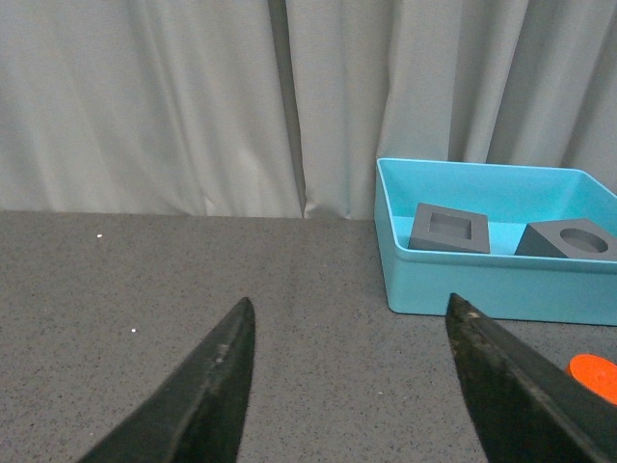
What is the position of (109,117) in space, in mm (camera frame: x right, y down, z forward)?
(-281, -170, 542)

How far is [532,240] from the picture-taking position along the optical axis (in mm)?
487

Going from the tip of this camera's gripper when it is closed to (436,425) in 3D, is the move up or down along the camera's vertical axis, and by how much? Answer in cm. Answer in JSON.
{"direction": "down", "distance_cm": 15.4}

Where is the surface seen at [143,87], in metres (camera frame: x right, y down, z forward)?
(-0.229, -0.209, 0.531)

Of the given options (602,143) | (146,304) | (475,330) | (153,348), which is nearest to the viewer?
(475,330)

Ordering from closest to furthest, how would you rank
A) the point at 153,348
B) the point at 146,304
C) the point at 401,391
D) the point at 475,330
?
the point at 475,330
the point at 401,391
the point at 153,348
the point at 146,304

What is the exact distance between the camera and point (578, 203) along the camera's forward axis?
1.932 ft

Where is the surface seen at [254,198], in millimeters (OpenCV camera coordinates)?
(-86, -64, 631)

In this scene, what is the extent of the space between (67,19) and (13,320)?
1.221ft

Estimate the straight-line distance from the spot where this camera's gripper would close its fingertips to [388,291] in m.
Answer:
0.382

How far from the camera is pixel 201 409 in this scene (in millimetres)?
63

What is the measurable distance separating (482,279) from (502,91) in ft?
0.937

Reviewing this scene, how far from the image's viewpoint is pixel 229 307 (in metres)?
0.470

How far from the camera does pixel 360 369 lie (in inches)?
15.68

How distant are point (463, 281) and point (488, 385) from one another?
14.45 inches

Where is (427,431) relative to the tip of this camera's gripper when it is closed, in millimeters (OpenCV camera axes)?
(98, 157, 243)

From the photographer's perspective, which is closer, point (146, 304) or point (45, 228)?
point (146, 304)

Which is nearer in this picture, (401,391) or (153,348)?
(401,391)

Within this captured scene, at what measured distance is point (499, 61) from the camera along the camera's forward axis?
1.657 ft

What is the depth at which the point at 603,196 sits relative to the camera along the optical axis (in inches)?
21.36

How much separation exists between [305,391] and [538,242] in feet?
1.111

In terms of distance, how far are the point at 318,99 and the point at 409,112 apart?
13.2 cm

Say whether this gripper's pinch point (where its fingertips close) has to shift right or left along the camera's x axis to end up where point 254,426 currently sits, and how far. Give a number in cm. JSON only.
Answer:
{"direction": "left", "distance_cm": 5.9}

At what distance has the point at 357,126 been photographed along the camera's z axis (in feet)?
1.869

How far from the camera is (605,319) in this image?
445mm

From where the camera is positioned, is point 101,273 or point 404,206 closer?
point 101,273

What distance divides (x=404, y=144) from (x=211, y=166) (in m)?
0.299
